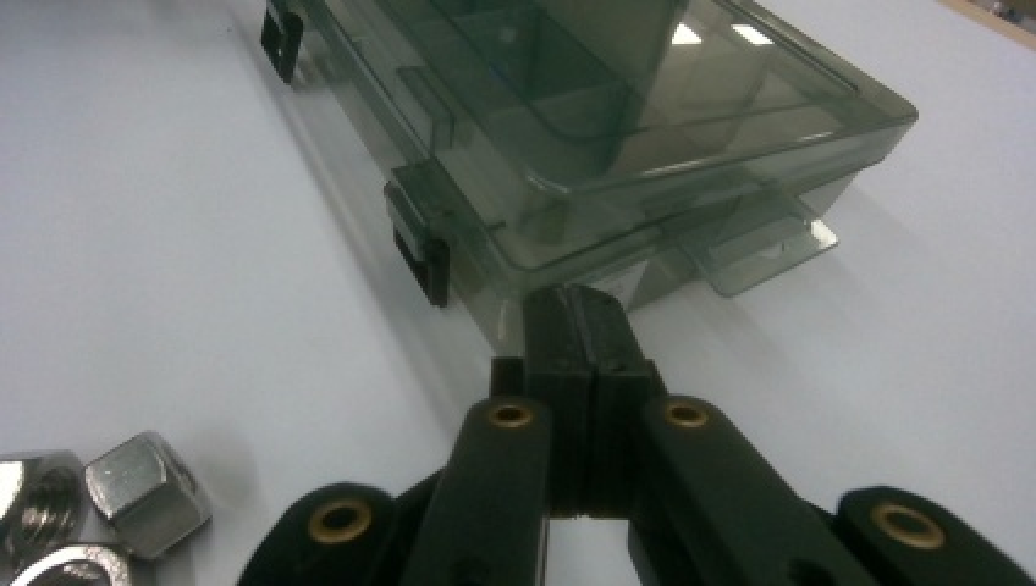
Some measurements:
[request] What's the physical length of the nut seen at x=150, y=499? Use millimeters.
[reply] The maximum extent of the nut seen at x=150, y=499 is roughly 21 mm.
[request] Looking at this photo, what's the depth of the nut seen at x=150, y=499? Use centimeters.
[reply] Along the camera's viewing axis, the nut seen at x=150, y=499 is 9.3 cm out.
